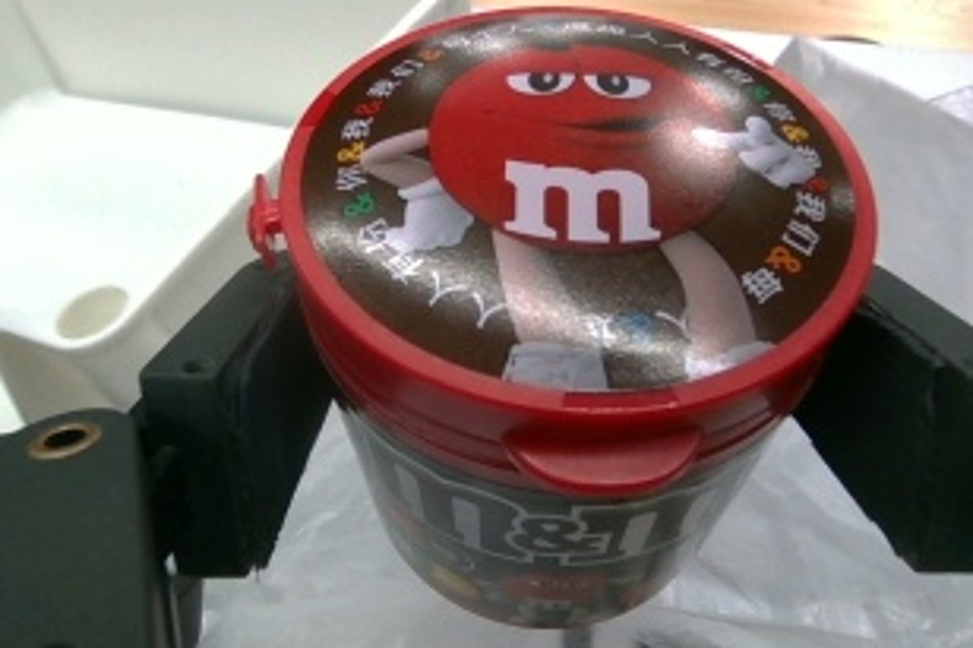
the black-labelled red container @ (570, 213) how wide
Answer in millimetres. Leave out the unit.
63

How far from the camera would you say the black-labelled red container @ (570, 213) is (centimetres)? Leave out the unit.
7

